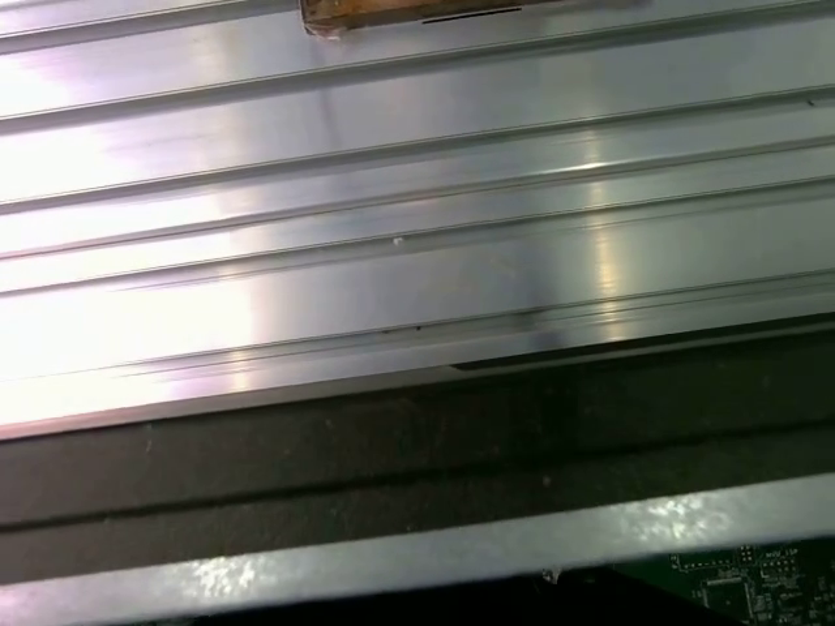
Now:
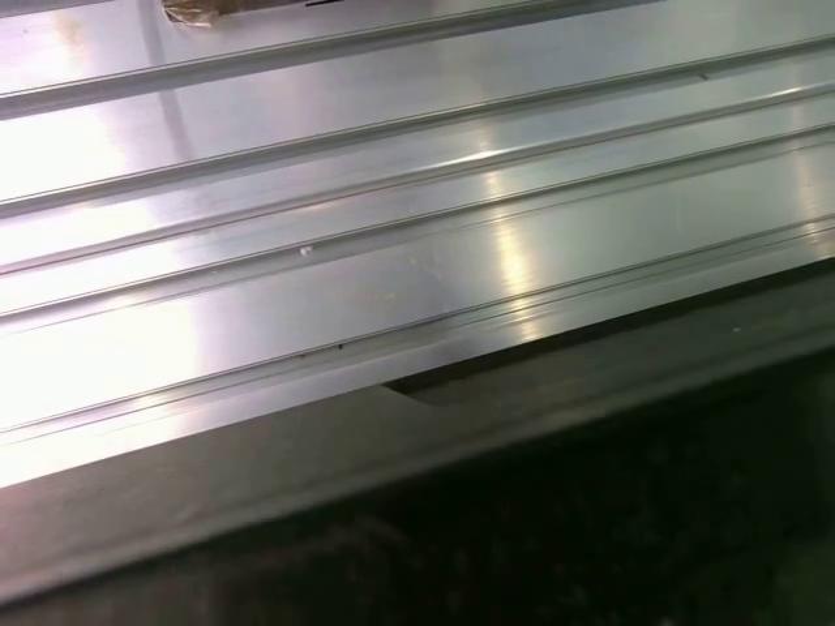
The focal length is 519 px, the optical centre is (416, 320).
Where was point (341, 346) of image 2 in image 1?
[419, 327]
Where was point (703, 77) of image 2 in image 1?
[810, 104]
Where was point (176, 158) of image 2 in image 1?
[296, 152]
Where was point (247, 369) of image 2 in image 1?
[337, 338]
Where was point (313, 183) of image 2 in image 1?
[412, 182]
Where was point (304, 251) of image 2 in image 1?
[397, 241]
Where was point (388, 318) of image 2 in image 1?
[463, 308]
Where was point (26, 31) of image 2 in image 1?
[196, 42]
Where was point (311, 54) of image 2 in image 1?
[422, 67]
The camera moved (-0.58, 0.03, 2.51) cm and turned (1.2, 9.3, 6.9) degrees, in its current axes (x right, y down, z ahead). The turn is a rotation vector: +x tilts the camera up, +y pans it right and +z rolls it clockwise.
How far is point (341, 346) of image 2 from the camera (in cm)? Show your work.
Same point in image 1: (419, 327)
Lens distortion: small
Corrected for the turn = (419, 327) rotated by (-1.2, -9.3, -6.9) degrees = (336, 343)
Parallax in x = 336 - 341 = -5 px, too small to triangulate
Depth ≈ 21.1 cm
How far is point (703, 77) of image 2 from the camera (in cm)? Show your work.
Same point in image 1: (810, 104)
Lens distortion: small
Corrected for the turn = (810, 104) rotated by (-1.2, -9.3, -6.9) degrees = (664, 100)
Parallax in x = 664 - 703 = -39 px
Pixels from centre = 664 - 416 = 248 px
Depth = (focal length * move right - pixels from centre * move ahead) / parallax = (519 * (-0.58) - 248 * 2.51) / (-39) = (-301.02 - 622.48) / (-39) = -923.5 / (-39) = 23.7 cm
